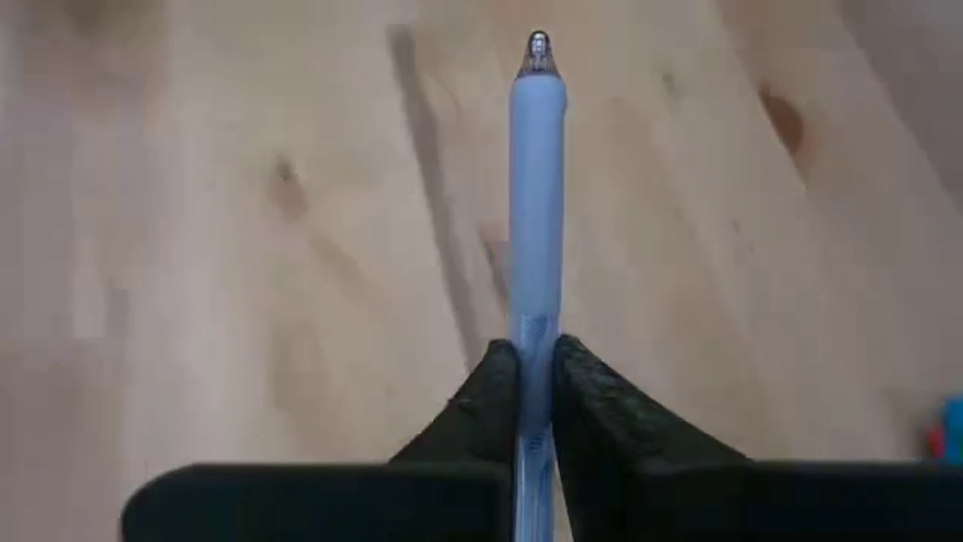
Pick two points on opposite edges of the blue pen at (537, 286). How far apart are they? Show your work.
Physical size ≈ 1.1 cm
Edges: (509, 286), (560, 286)
Size in pixels = 560 - 509 = 51 px
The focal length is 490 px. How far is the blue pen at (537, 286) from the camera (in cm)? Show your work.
Distance = focal length × physical size / size in pixels = 490 × 1.1 / 51 = 10.6 cm
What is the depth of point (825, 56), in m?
0.187
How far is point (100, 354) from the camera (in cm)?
17.5
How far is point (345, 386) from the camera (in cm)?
16.4
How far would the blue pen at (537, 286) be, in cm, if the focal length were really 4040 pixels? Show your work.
Distance = focal length × physical size / size in pixels = 4040 × 1.1 / 51 = 87.1 cm
